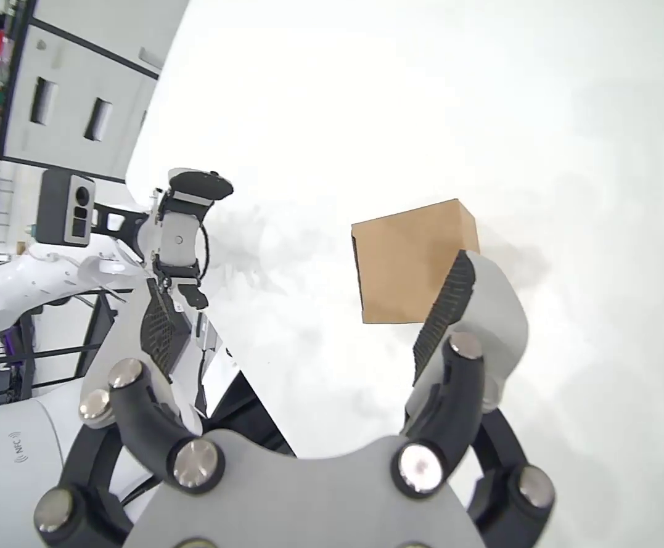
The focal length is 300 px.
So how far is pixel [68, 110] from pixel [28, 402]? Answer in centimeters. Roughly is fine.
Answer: 77 centimeters
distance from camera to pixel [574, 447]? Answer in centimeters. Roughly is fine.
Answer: 23 centimeters
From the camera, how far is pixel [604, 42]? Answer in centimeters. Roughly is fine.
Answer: 21 centimeters
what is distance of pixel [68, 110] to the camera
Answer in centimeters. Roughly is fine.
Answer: 70 centimeters
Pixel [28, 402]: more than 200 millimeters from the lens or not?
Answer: Yes
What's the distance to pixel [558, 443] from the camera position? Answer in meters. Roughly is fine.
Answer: 0.23 meters
